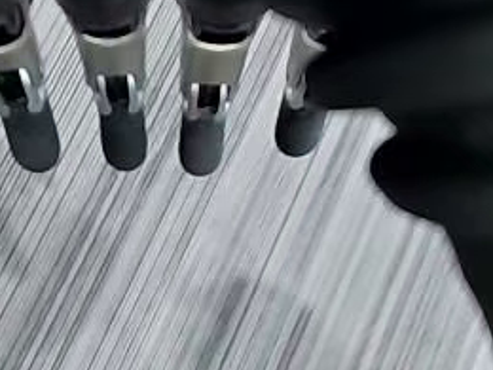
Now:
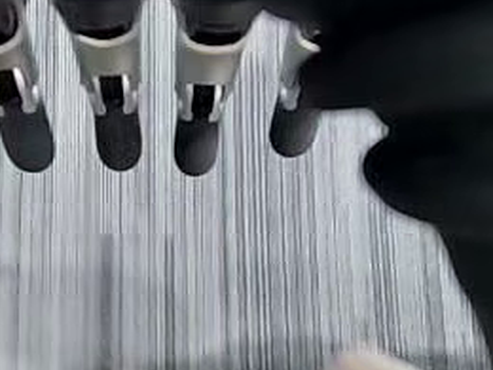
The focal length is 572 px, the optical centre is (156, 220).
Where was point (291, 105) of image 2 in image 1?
on the gripper
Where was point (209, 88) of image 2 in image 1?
on the gripper
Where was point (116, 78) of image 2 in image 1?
on the gripper
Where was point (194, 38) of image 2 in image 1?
on the gripper
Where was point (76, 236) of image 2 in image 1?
[210, 257]
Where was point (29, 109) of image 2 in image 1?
on the gripper
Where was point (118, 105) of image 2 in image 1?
on the gripper
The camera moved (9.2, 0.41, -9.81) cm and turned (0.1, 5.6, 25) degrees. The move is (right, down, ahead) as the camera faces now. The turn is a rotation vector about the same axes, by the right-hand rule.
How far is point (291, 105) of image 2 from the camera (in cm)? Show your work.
In image 1: it moves with the camera, so can't triangulate
Estimated depth ~ 15.6 cm
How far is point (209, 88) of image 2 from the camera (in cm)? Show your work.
In image 1: it moves with the camera, so can't triangulate
Estimated depth ~ 15.5 cm
